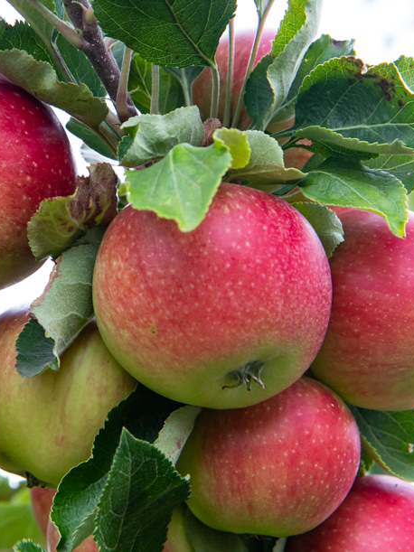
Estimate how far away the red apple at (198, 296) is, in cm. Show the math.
Endpoints: (93, 296), (332, 296)
Actual size ~ 7.7 cm
Size in the image = 332 - 93 = 239 px
Focal length ~ 2690 px
Depth = focal length * actual size / size in the image = 2690 * 7.7 / 239 = 86.7 cm
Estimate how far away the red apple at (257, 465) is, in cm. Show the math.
Endpoints: (178, 457), (360, 457)
Actual size ~ 6.1 cm
Size in the image = 360 - 178 = 182 px
Depth = focal length * actual size / size in the image = 2690 * 6.1 / 182 = 90.2 cm
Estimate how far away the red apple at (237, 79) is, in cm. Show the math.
Endpoints: (269, 28), (240, 129)
Actual size ~ 3.7 cm
Size in the image = sqrt((269 - 240)**2 + (129 - 28)**2) = 105 px
Depth = focal length * actual size / size in the image = 2690 * 3.7 / 105 = 94.8 cm
